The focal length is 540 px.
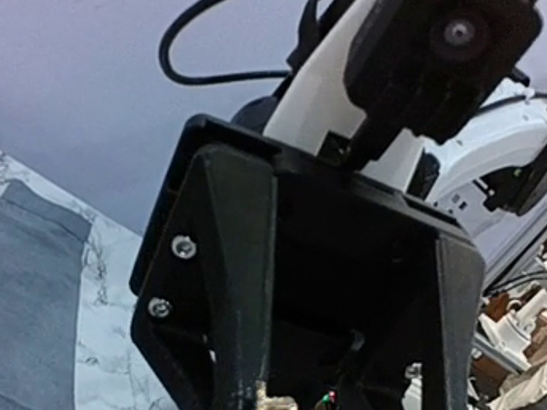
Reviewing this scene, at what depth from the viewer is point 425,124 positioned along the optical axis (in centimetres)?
14.7

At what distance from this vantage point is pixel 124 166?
71.9 centimetres

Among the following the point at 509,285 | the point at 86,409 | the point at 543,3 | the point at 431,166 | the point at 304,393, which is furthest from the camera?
the point at 509,285

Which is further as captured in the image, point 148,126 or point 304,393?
point 148,126

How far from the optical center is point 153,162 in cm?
71.8

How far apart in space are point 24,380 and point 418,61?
0.389m

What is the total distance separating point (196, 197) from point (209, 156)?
0.011 metres

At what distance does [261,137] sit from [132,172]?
58.8cm

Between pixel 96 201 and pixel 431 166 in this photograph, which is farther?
pixel 96 201

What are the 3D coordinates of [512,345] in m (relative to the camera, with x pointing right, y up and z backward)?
(0.647, -0.371, -1.330)

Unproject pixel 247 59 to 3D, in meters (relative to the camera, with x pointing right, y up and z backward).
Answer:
(-0.033, 0.184, -0.668)

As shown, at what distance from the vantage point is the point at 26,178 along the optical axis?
61.8 centimetres

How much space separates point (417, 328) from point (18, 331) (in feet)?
1.272

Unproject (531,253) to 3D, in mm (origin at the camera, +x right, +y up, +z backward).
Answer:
(401, -71, -775)

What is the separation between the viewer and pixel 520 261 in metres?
0.781

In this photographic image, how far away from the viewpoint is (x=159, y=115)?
693 mm

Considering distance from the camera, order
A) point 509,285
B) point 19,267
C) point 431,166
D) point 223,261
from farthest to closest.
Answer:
1. point 509,285
2. point 19,267
3. point 431,166
4. point 223,261

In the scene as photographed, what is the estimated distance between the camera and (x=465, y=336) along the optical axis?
13.1cm

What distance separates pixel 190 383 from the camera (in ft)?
0.427

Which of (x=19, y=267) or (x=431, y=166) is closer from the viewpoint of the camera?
(x=431, y=166)

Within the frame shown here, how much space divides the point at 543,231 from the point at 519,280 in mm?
89

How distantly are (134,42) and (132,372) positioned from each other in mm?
406

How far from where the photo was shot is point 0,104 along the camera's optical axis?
0.676 meters
